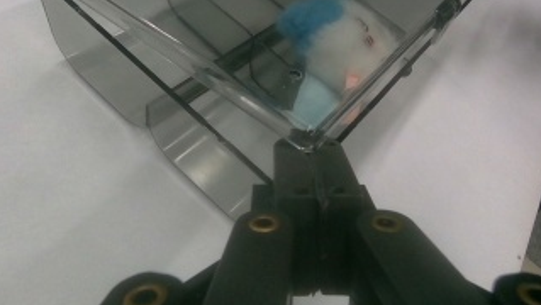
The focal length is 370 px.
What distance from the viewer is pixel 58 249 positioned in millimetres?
128

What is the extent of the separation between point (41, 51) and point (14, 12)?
0.027 m

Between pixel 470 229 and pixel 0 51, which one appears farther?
pixel 470 229

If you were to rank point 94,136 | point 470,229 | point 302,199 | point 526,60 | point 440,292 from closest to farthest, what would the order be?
point 440,292 → point 302,199 → point 94,136 → point 470,229 → point 526,60

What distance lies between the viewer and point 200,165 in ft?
0.444

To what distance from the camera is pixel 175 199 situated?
0.148 metres

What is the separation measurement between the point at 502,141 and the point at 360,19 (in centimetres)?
13.2

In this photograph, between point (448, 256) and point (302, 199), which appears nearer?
point (302, 199)

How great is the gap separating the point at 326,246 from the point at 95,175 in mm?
107

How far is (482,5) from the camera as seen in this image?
29.9 cm

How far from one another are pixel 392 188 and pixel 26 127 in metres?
0.163

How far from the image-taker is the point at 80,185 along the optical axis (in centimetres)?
14.0

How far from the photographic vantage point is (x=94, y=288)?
12.5 cm

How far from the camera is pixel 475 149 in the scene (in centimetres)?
21.0

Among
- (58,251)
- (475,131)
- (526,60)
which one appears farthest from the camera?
(526,60)

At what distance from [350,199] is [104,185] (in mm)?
107

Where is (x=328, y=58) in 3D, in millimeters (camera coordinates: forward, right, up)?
(137, 21, 35)

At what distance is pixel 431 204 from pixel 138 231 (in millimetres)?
136

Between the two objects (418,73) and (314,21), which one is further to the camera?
(418,73)

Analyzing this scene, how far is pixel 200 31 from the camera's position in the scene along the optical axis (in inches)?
7.31

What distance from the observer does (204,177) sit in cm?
14.0

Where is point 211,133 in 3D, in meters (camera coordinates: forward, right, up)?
(0.103, -0.017, 0.006)

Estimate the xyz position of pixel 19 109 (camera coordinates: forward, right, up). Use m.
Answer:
(0.148, -0.103, 0.018)
